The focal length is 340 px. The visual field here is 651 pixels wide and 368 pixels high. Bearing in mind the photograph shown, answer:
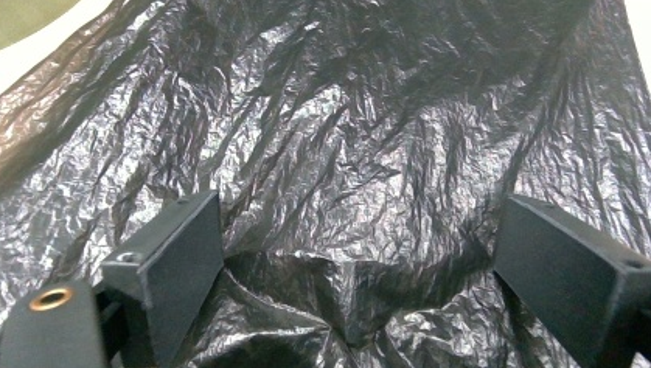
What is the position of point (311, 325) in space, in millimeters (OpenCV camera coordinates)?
(-4, 38, 91)

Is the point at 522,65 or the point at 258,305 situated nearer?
the point at 258,305

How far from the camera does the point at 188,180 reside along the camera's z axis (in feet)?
0.391

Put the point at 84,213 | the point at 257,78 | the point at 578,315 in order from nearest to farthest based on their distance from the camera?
the point at 578,315 < the point at 84,213 < the point at 257,78

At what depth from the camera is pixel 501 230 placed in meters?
0.094

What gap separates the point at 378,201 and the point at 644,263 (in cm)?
6.6

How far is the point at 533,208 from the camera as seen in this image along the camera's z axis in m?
0.082

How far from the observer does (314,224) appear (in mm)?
108

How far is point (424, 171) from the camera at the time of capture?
0.396 ft

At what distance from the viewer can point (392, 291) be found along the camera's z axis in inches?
3.73

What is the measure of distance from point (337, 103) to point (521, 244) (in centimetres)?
9.0

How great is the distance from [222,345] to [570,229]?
3.44 inches

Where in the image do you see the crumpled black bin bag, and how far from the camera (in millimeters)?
[345, 137], 134 millimeters

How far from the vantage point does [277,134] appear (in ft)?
0.440

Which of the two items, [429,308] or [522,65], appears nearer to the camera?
[429,308]

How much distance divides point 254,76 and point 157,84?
0.042 metres

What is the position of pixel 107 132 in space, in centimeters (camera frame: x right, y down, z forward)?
(-8.3, -2.0, 12.8)

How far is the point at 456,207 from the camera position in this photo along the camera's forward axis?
0.110m
